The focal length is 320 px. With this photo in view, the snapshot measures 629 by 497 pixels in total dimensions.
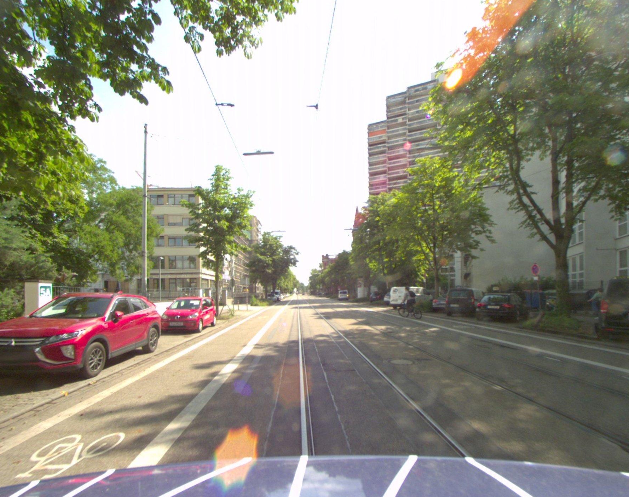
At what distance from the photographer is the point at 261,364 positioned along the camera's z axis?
23.7ft

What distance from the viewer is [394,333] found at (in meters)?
12.1

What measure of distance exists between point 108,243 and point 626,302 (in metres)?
28.4

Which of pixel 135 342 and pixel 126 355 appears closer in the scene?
pixel 126 355

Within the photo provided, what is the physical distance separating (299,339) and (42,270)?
12.9m

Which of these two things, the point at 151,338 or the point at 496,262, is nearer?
the point at 151,338

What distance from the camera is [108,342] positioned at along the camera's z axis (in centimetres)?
641

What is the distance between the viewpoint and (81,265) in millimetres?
23791

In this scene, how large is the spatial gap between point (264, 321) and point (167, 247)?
157ft

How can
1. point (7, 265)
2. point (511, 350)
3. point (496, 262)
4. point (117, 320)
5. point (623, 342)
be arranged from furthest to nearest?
point (496, 262) → point (7, 265) → point (623, 342) → point (511, 350) → point (117, 320)

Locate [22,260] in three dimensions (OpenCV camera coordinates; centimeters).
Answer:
(-1338, 56, 1436)

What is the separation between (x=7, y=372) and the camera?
4.86 m

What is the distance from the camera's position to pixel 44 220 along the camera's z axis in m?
20.6

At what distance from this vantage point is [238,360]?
772 centimetres

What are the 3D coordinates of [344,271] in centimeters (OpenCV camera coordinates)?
(628, 520, 7032)

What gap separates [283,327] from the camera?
48.6 ft

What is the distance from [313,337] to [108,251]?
19.6m

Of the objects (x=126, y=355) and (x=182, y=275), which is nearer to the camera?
(x=126, y=355)

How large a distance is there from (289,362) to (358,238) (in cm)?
3397

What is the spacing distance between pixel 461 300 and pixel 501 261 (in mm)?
17466

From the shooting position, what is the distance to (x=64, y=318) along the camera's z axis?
7315 mm

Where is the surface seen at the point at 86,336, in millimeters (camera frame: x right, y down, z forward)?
(-4316, 1659, 5784)

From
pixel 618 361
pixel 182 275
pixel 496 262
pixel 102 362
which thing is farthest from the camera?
pixel 182 275
